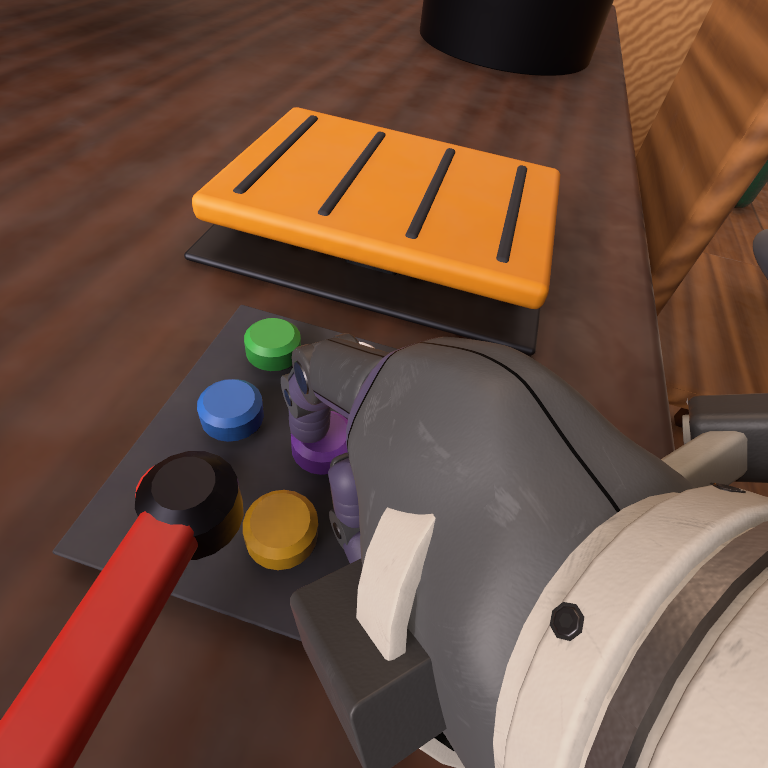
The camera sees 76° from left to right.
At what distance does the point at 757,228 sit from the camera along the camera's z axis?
2.06 meters

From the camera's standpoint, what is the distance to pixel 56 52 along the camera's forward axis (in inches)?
20.41

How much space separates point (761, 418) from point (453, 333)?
196mm

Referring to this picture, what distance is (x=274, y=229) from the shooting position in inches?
11.57

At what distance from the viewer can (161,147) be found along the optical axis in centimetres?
41.3

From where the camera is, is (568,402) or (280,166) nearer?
(568,402)

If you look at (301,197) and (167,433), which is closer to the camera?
(167,433)

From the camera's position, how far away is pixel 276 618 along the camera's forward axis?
17.9 centimetres

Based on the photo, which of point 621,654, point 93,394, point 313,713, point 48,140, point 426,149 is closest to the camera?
point 621,654

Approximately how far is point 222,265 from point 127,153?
0.577 feet

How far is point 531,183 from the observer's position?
1.158ft

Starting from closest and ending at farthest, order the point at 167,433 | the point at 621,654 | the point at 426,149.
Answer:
the point at 621,654 < the point at 167,433 < the point at 426,149

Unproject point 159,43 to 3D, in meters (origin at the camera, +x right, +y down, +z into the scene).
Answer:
(-0.258, -0.392, 0.569)

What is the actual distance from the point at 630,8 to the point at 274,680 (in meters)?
2.47

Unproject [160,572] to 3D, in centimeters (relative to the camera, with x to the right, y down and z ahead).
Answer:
(-6.0, 5.1, 13.3)

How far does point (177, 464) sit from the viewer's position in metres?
0.15

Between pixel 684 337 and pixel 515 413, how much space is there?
87.3 centimetres

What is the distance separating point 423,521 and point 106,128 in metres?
0.49

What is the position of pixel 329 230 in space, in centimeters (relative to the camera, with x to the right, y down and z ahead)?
(-3.2, -8.9, 28.8)

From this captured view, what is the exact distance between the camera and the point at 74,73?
0.49 m

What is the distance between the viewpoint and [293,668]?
17.8cm

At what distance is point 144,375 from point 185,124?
0.30 meters

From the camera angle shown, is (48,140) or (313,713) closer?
(313,713)
